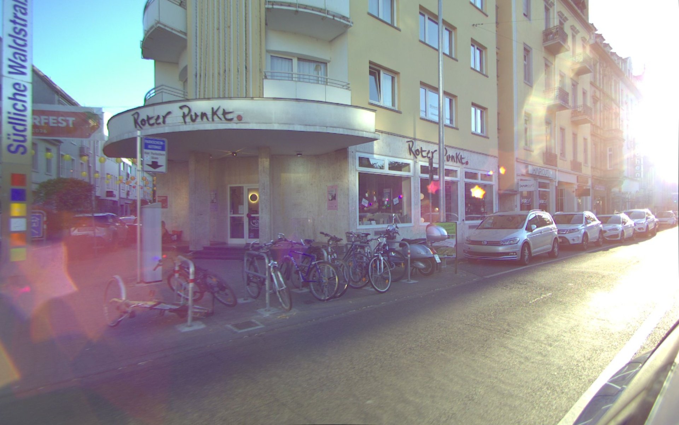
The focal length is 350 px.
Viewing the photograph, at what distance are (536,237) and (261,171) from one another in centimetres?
887

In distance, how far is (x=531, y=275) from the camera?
8399 mm

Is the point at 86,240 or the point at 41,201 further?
the point at 86,240

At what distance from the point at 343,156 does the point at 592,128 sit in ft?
98.1

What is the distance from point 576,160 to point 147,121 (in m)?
30.0

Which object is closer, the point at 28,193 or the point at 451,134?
the point at 28,193

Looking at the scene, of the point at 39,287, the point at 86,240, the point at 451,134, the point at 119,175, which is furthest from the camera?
the point at 119,175

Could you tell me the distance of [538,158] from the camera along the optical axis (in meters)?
22.8

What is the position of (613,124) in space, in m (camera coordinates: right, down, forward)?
(28.17, -8.12, 35.47)

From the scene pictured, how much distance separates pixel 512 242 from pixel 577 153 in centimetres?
2344

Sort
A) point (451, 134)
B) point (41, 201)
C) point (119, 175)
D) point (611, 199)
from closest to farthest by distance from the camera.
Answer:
point (41, 201) < point (451, 134) < point (611, 199) < point (119, 175)

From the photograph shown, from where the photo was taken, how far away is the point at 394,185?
24432 mm

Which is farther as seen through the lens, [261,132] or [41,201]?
[41,201]

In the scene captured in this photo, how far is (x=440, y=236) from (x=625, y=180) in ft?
123

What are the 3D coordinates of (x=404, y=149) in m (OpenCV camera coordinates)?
(2.74, -2.23, 13.87)

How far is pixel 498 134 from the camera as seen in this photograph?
21140 mm

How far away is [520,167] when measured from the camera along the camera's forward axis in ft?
68.8

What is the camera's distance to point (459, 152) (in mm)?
16536

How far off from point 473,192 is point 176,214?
15.5 m

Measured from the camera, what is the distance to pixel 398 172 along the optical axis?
13.6 m

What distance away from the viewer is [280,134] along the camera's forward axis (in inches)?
401

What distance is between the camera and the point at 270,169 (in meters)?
13.1

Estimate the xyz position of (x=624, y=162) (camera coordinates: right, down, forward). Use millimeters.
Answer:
(28524, -4389, 34599)
